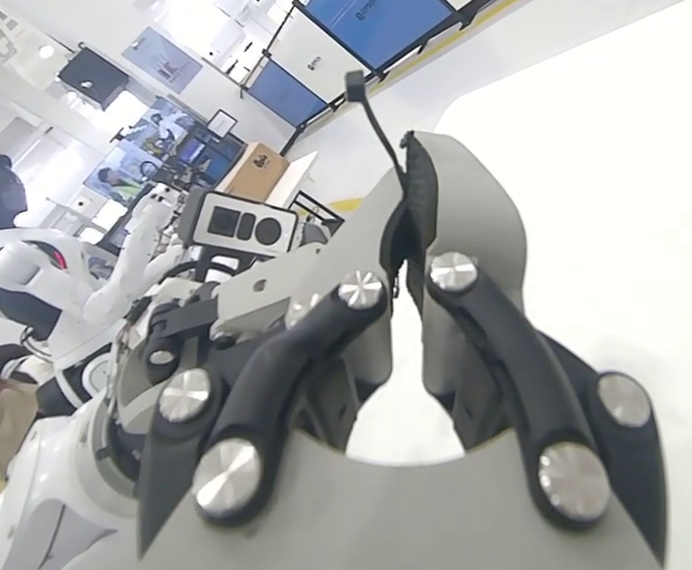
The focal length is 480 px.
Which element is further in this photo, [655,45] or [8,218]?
[8,218]

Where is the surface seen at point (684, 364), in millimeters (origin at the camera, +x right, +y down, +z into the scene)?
(184, 43, 232)

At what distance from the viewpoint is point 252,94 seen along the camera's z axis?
5038mm

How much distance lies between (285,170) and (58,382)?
0.983 m

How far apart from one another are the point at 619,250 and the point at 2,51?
277.45 inches

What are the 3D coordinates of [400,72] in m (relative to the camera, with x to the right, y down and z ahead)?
(0.465, -1.706, 3.295)

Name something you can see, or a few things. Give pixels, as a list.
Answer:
- black zip tie [378,123]

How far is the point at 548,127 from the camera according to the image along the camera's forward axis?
0.422m

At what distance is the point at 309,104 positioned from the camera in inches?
184.05

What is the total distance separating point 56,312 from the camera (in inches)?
60.62

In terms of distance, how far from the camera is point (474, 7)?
2.562 metres

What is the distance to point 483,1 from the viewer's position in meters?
2.474

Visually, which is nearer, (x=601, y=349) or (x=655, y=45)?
(x=601, y=349)

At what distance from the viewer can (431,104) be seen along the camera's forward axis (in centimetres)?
242.9

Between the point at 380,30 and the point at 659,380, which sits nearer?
the point at 659,380

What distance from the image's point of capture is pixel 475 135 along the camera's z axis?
546mm

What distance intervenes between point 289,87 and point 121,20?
6.402ft

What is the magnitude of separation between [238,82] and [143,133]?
1273 mm
